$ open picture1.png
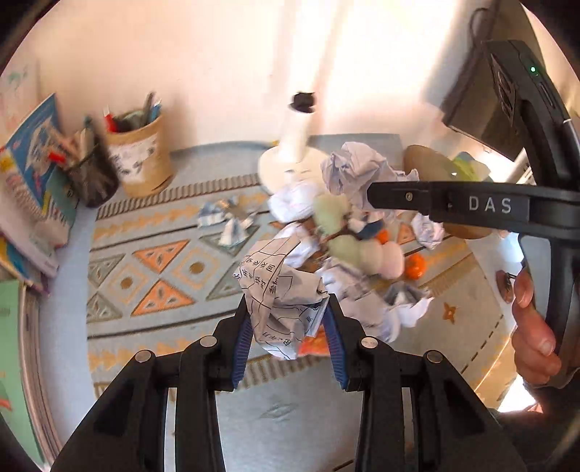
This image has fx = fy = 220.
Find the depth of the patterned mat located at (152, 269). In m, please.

0.24 m

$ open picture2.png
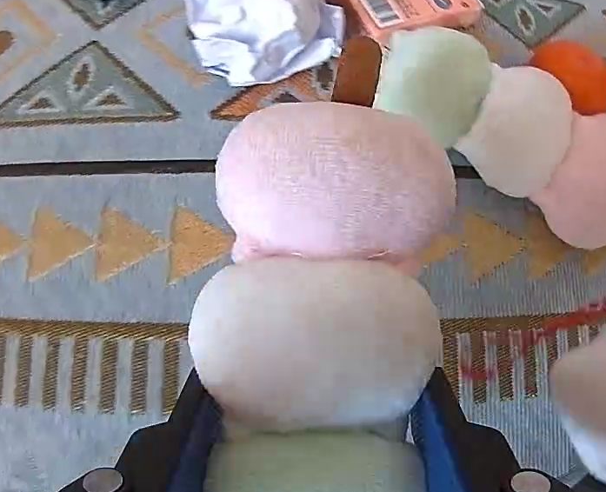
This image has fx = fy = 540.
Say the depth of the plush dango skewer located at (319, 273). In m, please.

0.10 m

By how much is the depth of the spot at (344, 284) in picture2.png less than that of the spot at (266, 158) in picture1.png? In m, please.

0.27 m

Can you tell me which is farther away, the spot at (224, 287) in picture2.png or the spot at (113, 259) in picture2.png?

the spot at (113, 259) in picture2.png

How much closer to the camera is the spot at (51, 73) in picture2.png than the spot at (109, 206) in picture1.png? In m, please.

0.08 m

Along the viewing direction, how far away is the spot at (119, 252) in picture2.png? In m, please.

0.18 m

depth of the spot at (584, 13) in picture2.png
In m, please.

0.24 m

